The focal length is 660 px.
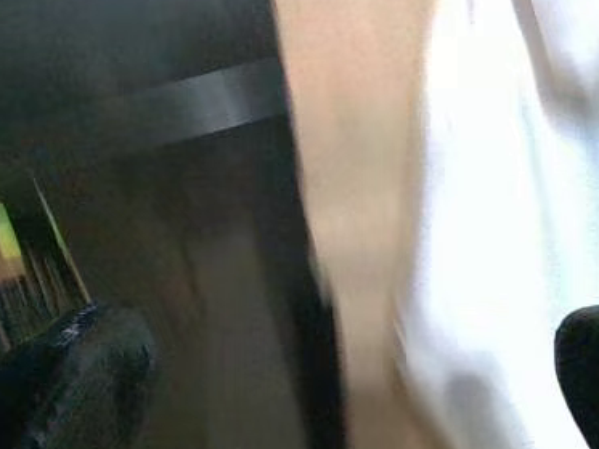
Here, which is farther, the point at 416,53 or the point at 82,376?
the point at 416,53

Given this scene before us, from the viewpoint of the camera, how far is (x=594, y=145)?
20.5cm

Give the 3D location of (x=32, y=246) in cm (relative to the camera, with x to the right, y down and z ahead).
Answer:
(-9.1, 0.8, 22.3)

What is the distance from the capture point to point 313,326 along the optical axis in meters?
0.245

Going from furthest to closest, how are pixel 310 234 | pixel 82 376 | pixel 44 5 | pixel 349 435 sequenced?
pixel 349 435, pixel 310 234, pixel 44 5, pixel 82 376

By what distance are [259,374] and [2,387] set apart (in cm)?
19.0

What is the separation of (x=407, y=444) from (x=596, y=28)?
0.178 metres

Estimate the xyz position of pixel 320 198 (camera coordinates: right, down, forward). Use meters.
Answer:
(0.007, -0.008, 0.218)

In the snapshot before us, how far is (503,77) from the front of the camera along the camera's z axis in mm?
207

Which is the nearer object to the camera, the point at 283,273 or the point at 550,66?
the point at 550,66

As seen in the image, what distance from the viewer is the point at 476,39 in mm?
202

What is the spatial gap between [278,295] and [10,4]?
0.127 m

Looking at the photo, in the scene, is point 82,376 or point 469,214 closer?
point 82,376

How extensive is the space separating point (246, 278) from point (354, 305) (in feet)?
0.136

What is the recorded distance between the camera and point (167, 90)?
0.666ft

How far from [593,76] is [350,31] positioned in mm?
73

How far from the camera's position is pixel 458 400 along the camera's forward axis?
25.3cm

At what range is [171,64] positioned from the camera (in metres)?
0.200

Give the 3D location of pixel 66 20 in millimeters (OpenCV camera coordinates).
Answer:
(-68, -60, 194)

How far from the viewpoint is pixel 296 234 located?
9.01 inches

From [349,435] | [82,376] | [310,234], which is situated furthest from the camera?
[349,435]

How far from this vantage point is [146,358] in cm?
10.0

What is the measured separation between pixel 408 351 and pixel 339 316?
0.032m
